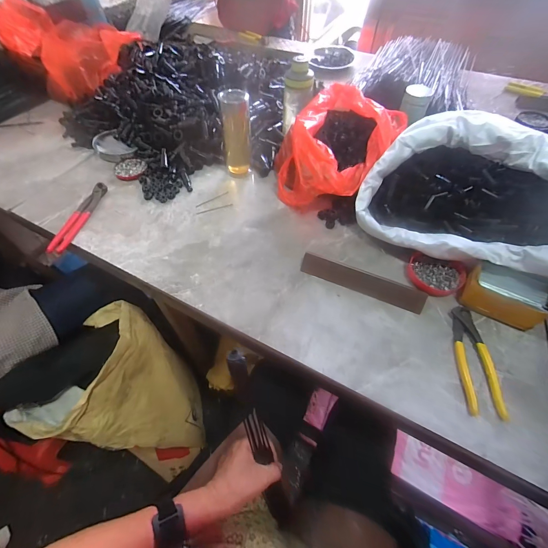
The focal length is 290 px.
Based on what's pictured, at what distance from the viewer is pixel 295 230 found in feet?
2.02

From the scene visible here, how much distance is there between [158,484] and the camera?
102.1 centimetres

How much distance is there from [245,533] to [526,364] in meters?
0.49

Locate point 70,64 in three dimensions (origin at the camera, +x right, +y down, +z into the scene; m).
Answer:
(-0.591, -0.607, 0.824)

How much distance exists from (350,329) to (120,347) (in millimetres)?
484

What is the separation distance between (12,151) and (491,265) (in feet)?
3.80

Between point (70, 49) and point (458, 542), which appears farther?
point (458, 542)

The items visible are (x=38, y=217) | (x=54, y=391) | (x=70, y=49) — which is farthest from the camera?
(x=70, y=49)

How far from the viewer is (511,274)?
1.627 ft

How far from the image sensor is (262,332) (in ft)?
1.60

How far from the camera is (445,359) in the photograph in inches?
18.32

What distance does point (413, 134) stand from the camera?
0.57 m

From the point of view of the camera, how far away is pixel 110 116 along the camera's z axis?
795 millimetres

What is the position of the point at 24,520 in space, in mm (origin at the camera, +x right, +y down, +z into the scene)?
(-824, 809, 944)

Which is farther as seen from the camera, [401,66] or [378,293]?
[401,66]

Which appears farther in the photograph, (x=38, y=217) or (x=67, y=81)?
(x=67, y=81)

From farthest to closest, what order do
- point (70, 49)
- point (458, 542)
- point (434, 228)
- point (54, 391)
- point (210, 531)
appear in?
1. point (458, 542)
2. point (70, 49)
3. point (54, 391)
4. point (434, 228)
5. point (210, 531)

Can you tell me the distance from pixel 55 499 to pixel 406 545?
45.20 inches

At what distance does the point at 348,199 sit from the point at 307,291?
0.25 m

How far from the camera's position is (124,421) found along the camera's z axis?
67.5cm

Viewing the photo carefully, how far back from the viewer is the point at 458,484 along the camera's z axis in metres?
1.02

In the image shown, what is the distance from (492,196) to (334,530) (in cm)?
62.1

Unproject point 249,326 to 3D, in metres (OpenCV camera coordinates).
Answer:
(-0.042, 0.088, 0.491)
